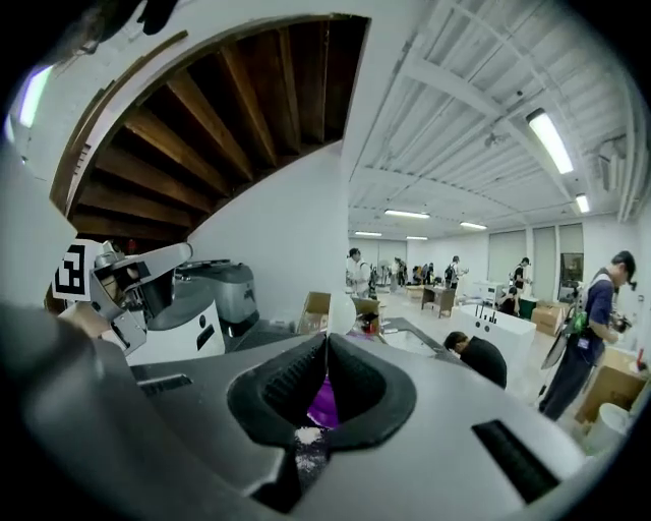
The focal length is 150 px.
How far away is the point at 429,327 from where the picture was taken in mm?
2809

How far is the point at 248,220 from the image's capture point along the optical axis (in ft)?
4.814

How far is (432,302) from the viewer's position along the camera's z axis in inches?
158.33

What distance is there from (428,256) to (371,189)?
11.404 feet

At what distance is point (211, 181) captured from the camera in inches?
40.29

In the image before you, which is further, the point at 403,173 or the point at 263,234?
the point at 403,173

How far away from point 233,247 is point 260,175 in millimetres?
806

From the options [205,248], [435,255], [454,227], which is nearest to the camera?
[205,248]

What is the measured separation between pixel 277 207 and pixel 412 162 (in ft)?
6.596

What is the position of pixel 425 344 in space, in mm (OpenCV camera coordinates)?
(747, 655, 978)

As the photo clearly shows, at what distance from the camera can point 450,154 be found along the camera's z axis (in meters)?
1.480

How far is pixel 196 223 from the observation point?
1364 mm

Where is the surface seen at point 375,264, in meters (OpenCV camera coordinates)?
(1.677, 0.168, 5.304)

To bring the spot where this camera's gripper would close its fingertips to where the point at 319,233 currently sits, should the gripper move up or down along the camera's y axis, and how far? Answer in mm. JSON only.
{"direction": "up", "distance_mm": 331}

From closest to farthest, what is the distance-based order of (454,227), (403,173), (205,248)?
(205,248)
(403,173)
(454,227)

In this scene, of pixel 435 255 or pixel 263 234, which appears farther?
pixel 435 255

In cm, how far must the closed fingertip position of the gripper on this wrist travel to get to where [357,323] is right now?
104.5

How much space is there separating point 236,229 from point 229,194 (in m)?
0.367

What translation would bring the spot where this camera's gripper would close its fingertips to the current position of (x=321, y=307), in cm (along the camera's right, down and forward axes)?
(-4.2, 31.1, 101.5)

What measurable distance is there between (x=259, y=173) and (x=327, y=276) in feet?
4.308

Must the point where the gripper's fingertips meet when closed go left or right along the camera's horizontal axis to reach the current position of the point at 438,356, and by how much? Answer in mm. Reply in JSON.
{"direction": "right", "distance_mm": 747}

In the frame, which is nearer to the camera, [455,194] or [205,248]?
[205,248]

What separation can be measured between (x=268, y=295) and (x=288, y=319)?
552 mm

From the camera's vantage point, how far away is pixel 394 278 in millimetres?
5080

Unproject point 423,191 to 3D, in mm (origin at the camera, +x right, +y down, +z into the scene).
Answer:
(1775, -1261, 2467)

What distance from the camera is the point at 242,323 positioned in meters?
1.034

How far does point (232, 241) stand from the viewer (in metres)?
1.470
